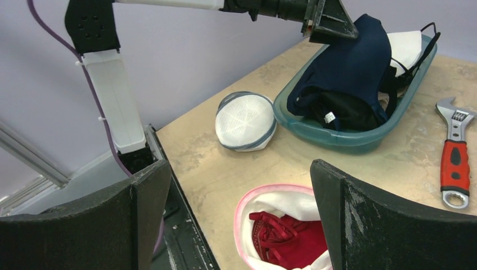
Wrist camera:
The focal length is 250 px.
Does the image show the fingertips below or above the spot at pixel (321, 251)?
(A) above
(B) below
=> (A)
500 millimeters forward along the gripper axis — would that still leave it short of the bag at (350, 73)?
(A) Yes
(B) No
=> (B)
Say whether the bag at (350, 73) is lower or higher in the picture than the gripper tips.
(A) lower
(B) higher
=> (B)
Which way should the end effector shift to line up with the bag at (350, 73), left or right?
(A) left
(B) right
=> (B)
